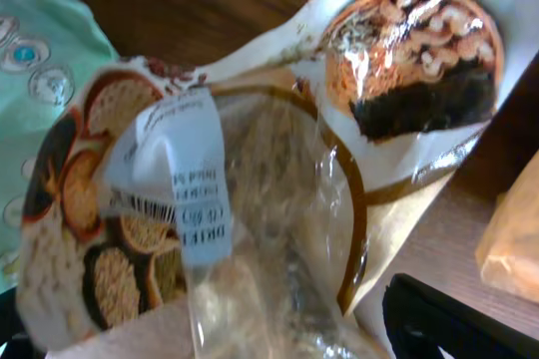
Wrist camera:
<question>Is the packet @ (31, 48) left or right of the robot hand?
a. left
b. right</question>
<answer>a.</answer>
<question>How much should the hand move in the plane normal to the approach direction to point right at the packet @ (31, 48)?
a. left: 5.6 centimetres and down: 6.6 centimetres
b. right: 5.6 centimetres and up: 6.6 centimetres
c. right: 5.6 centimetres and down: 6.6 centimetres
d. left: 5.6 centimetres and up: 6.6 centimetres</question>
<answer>d.</answer>
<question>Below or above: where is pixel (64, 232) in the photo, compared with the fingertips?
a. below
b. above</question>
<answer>b.</answer>
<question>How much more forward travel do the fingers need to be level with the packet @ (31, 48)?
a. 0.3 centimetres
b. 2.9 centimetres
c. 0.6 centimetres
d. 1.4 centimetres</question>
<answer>b.</answer>
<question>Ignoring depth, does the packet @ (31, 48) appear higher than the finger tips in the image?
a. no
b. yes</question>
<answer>b.</answer>
